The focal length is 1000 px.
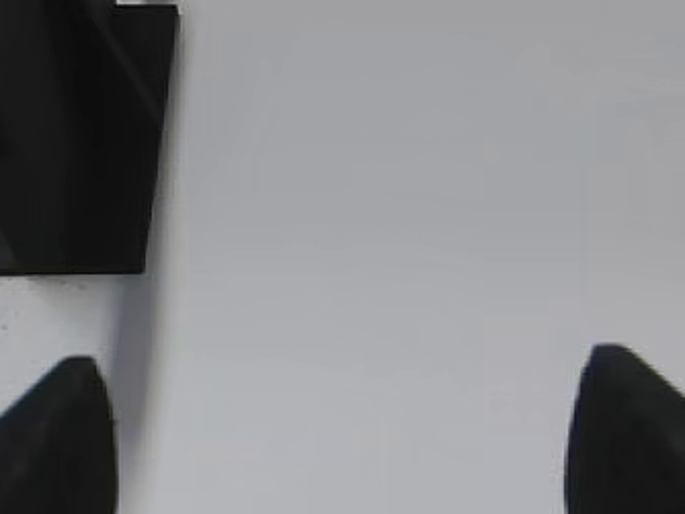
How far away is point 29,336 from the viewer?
385 millimetres

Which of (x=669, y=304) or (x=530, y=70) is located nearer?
(x=669, y=304)

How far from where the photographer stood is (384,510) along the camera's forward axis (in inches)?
13.56

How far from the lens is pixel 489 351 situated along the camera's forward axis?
378mm

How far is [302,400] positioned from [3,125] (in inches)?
5.55

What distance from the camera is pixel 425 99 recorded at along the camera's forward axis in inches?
17.69

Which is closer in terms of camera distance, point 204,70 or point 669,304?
point 669,304

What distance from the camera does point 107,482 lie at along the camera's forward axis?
117 millimetres

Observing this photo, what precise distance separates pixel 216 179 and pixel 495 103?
5.07 inches

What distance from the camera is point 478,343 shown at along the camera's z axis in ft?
1.25

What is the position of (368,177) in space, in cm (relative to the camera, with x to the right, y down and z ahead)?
(1.1, -3.4, 42.5)

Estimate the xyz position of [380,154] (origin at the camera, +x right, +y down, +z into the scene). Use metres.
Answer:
(0.016, -0.044, 0.432)

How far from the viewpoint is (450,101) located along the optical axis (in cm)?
44.8

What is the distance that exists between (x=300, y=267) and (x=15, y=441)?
0.30 meters

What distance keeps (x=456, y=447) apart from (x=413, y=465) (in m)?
0.02

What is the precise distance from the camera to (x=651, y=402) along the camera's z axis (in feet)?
0.34

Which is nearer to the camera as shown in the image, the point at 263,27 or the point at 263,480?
the point at 263,480

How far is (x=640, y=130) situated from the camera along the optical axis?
0.44 meters

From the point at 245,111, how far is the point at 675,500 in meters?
0.37

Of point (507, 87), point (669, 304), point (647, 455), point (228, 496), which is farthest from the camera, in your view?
point (507, 87)

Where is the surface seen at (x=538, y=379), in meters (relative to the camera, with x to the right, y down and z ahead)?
(0.072, 0.045, 0.371)

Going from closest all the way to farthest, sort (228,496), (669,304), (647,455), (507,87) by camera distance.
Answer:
(647,455), (228,496), (669,304), (507,87)

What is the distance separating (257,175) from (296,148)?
0.02m
